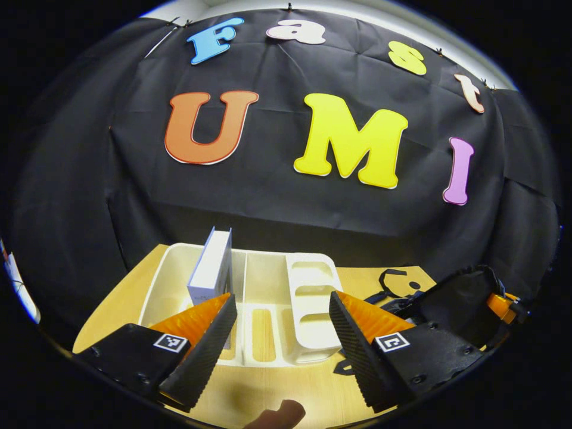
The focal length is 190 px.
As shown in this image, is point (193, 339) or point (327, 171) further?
point (327, 171)

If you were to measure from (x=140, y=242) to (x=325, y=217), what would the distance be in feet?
2.386

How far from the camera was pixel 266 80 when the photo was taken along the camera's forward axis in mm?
442

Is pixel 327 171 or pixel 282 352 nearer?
pixel 282 352

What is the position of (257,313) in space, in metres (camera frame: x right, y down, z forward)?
(-0.067, 0.267, 0.388)

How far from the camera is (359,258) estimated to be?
2.105ft

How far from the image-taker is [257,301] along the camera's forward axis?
1.367ft

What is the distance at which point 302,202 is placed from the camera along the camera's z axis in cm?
55.8

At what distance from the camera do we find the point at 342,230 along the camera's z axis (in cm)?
58.5

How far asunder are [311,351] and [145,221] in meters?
0.704

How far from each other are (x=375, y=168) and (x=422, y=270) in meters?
0.559

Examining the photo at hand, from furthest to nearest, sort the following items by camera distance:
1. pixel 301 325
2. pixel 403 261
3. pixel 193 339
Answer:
pixel 403 261
pixel 301 325
pixel 193 339

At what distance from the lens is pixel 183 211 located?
0.545m

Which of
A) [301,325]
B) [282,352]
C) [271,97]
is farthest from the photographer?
[271,97]

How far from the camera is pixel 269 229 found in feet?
1.882

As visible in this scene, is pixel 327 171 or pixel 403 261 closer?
pixel 327 171

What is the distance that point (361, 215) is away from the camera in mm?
576

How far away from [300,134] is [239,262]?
16.49 inches

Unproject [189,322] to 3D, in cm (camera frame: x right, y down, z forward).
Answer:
(-5.7, 7.3, 8.4)

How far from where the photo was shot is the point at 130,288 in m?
0.359

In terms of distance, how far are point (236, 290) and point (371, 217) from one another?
1.560 ft

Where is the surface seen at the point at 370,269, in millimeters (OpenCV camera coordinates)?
(326, 240, 651)

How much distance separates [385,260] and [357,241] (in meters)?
0.183
